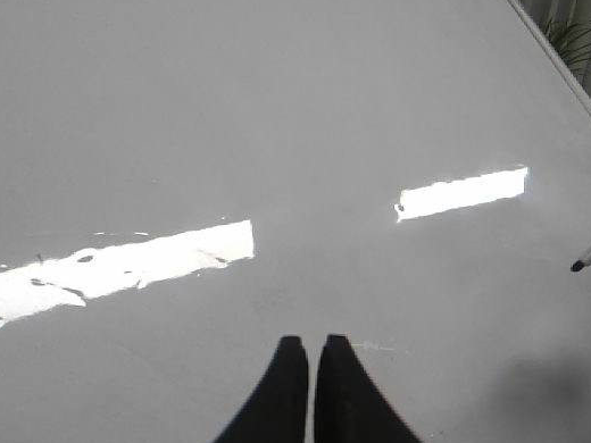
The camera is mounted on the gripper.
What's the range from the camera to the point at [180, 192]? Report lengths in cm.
Approximately 31.0 centimeters
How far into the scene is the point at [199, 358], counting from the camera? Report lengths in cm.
Approximately 27.4 centimeters
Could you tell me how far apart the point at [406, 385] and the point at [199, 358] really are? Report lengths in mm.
Approximately 121 millimeters
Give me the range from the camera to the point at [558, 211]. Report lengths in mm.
Approximately 453 millimeters
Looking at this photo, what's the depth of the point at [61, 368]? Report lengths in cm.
Approximately 24.7 centimeters
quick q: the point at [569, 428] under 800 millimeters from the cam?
Yes
